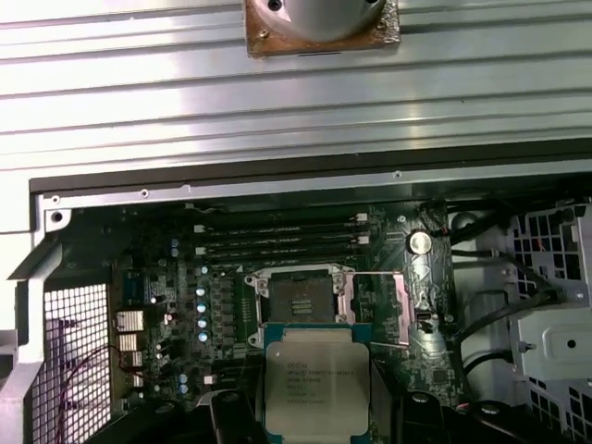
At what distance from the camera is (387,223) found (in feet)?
1.13

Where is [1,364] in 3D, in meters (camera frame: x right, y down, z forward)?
(-0.212, 0.100, 0.261)

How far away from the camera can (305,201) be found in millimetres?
316

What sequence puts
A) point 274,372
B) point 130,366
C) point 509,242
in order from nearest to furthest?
point 274,372, point 130,366, point 509,242

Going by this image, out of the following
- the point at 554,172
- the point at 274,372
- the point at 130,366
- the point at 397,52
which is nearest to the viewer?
the point at 274,372

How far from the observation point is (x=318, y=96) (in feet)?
1.24

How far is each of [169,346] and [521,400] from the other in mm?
334

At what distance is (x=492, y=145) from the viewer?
0.647 feet

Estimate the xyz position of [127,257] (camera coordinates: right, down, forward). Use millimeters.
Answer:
(-149, 28, 320)

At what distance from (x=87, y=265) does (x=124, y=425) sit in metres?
0.20

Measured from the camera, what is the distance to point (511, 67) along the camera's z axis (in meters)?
0.38

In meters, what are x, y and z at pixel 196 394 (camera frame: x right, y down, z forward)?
(-0.091, 0.154, 0.334)

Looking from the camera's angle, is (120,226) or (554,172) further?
(120,226)

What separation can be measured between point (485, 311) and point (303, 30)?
0.32 meters

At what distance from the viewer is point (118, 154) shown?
1.228 ft

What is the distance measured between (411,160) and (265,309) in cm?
20.2

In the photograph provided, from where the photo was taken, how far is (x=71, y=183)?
0.649 ft

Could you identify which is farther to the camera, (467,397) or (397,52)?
(397,52)

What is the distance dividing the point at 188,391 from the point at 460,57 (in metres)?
0.42

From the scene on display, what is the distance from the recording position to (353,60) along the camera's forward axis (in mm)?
377

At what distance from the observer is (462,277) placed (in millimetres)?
353

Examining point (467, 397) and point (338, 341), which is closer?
point (338, 341)

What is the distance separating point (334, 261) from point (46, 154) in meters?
0.31
